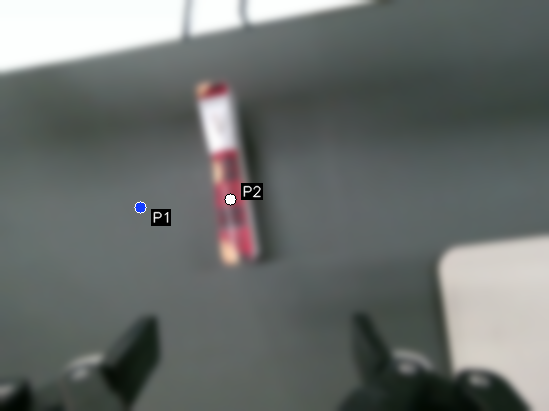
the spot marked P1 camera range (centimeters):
51
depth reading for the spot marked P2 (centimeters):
43
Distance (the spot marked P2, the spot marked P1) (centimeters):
18
